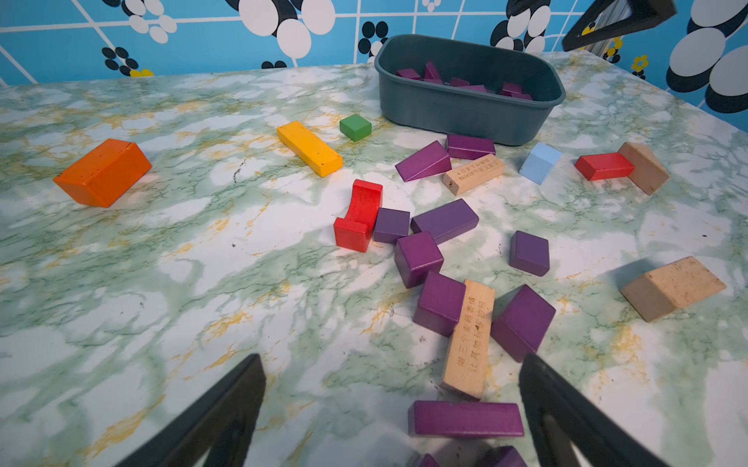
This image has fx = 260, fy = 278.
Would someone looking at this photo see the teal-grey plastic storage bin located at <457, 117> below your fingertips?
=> no
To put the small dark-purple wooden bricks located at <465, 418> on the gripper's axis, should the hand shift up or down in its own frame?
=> down
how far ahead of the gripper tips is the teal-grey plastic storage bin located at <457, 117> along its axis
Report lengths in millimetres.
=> 294 mm
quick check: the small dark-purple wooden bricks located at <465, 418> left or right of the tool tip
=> right
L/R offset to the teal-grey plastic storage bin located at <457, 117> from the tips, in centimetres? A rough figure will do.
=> right 9 cm
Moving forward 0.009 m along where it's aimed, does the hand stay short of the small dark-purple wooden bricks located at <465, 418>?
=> yes
